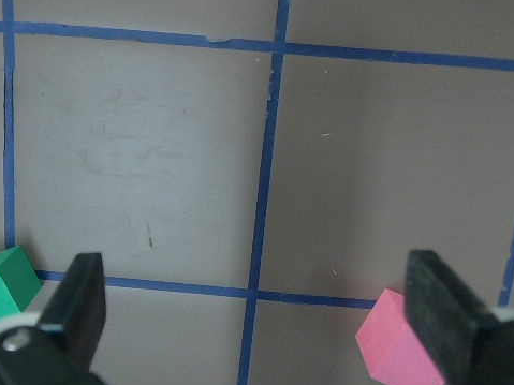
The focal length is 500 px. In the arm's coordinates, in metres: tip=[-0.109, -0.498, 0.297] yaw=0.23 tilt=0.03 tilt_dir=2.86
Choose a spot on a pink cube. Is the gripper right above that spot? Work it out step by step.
Pink cube: at (398, 361)
Going straight down, the gripper lands at: (246, 120)
Offset right in the image ≈ 0.123 m
Offset up in the image ≈ -0.193 m
Image right, in the arm's axes = (cos(yaw), sin(yaw)) = (cos(0.23), sin(0.23)) = (0.974, 0.228)
Image up, in the arm's axes = (-sin(yaw), cos(yaw)) = (-0.228, 0.974)
Move = offset right × image right + offset up × image up = 0.123 × (0.974, 0.228) + (-0.193) × (-0.228, 0.974) = (0.164, -0.160) m
Target = tip + move = (-0.109, -0.498) + (0.164, -0.160) = (0.055, -0.658) m
Distance to move = √(0.164² + (-0.160)²) = 0.229 m
Lined up (within 0.02 m)? 0.229 ≥ 0.02, so no
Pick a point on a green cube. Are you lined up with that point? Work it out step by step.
Green cube: at (0, 285)
Going straight down, the gripper lands at: (246, 120)
Offset right in the image ≈ -0.212 m
Offset up in the image ≈ -0.133 m
Image right, in the arm's axes = (cos(yaw), sin(yaw)) = (cos(0.23), sin(0.23)) = (0.974, 0.228)
Image up, in the arm's axes = (-sin(yaw), cos(yaw)) = (-0.228, 0.974)
Move = offset right × image right + offset up × image up = -0.212 × (0.974, 0.228) + (-0.133) × (-0.228, 0.974) = (-0.176, -0.178) m
Target = tip + move = (-0.109, -0.498) + (-0.176, -0.178) = (-0.285, -0.676) m
Distance to move = √((-0.176)² + (-0.178)²) = 0.250 m
Lined up (within 0.02 m)? 0.250 ≥ 0.02, so no
